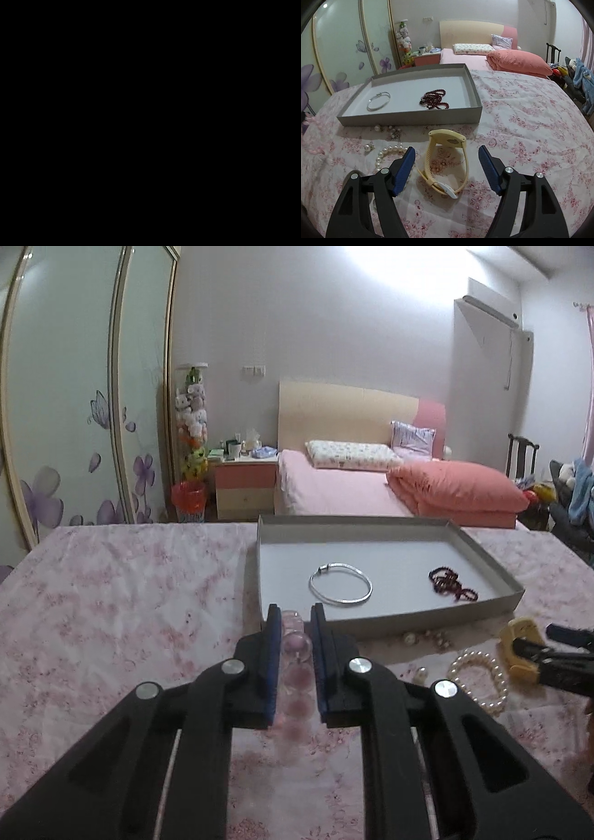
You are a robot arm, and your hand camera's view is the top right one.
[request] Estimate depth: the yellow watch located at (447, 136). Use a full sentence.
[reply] The yellow watch located at (447, 136) sits 13.0 cm from the camera.
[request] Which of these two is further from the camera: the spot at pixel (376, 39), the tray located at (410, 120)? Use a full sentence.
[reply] Between the spot at pixel (376, 39) and the tray located at (410, 120), the greater distance from the camera belongs to the spot at pixel (376, 39).
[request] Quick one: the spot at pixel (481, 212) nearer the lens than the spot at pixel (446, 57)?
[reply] Yep
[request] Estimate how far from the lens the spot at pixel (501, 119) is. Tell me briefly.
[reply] The spot at pixel (501, 119) sits 18.6 cm from the camera.
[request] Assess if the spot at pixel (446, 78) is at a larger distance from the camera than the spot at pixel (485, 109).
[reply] Yep
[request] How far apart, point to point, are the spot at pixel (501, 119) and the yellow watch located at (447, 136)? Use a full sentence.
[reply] From the spot at pixel (501, 119) to the yellow watch located at (447, 136) it is 11.3 cm.
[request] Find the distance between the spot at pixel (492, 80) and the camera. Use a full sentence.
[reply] In camera coordinates, the spot at pixel (492, 80) has a depth of 29.0 cm.
